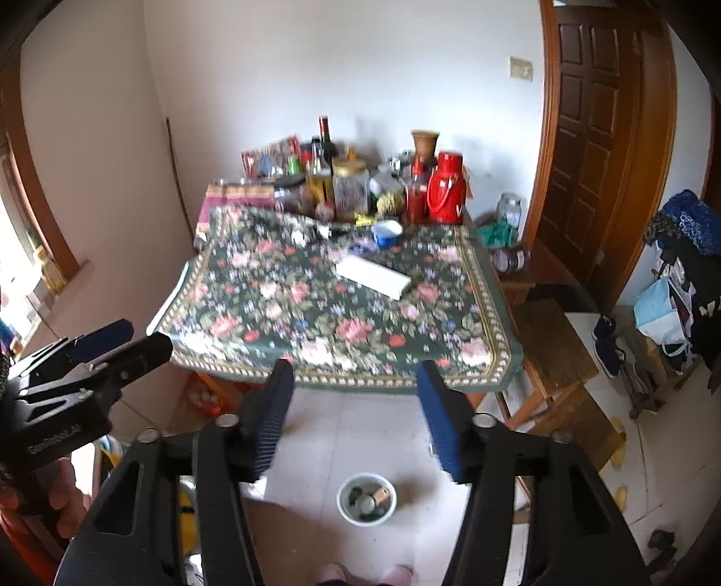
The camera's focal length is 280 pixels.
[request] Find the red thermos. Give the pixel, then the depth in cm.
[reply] (446, 194), 61cm
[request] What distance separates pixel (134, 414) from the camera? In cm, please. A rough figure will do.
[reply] 73
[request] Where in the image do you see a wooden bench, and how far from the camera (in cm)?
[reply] (554, 351), 64cm
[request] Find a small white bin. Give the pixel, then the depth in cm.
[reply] (367, 497), 76cm
